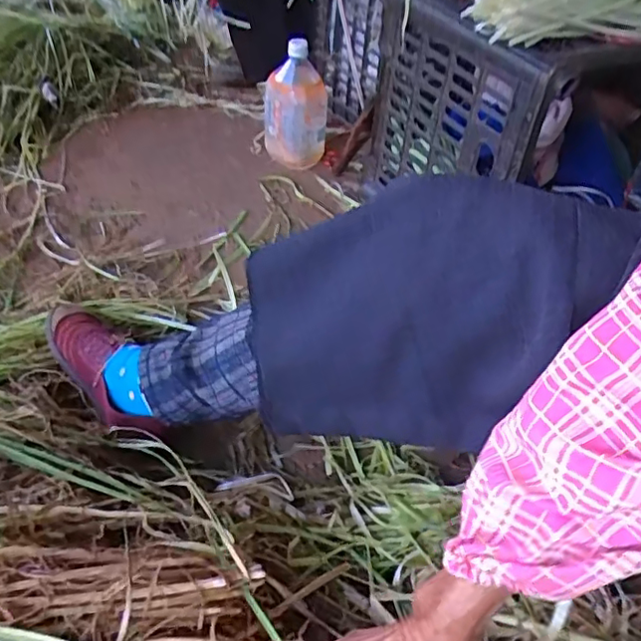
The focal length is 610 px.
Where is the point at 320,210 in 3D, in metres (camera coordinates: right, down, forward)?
(0.001, -0.165, 0.910)

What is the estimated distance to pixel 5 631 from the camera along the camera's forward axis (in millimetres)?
359

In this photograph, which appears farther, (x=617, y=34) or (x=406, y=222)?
(x=617, y=34)

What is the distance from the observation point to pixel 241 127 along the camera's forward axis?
1.077 meters

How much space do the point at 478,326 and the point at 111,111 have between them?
846 mm

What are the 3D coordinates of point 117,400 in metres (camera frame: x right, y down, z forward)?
(-0.199, 0.079, 0.596)

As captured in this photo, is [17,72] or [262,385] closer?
[262,385]

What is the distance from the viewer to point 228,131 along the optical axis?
1023mm

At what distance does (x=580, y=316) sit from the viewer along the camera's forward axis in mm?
372

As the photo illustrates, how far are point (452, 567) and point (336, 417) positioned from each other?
0.666ft

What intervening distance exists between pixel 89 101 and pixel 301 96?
1.148 ft

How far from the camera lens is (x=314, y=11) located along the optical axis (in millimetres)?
1154

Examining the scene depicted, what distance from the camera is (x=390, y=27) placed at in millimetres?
819

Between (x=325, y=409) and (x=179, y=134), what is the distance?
0.659 m

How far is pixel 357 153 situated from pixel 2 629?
774 millimetres

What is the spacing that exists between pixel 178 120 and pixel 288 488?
2.292 ft

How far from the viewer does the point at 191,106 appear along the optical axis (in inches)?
41.78

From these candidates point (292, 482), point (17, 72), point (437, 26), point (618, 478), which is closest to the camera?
point (618, 478)

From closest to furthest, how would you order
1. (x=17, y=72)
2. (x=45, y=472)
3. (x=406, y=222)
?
1. (x=406, y=222)
2. (x=45, y=472)
3. (x=17, y=72)

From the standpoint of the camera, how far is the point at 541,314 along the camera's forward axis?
38.5 centimetres

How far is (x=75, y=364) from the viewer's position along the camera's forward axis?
630 millimetres

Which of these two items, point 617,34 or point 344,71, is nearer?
point 617,34

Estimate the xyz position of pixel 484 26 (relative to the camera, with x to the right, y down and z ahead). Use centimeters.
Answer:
(16.9, -30.4, 62.6)
